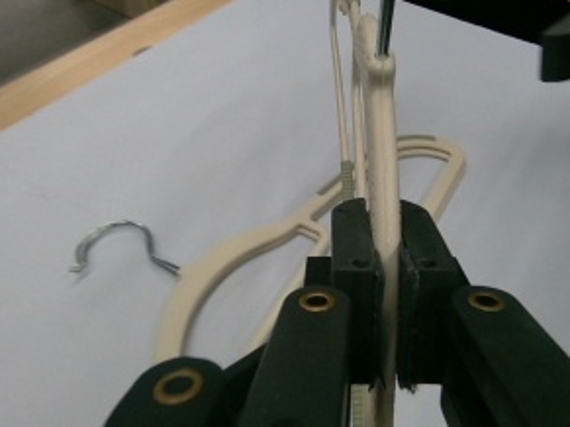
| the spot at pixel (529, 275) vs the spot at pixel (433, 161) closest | spot at pixel (529, 275) |
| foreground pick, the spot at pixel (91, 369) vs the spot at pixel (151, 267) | spot at pixel (91, 369) |
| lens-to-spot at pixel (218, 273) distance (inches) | 11.7 |
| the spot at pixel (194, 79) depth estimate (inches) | 17.1 |
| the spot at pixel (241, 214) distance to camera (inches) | 12.9 |
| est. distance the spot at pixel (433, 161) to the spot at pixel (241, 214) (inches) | 6.5 |
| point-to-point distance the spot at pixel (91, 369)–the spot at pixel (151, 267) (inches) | 2.8 |
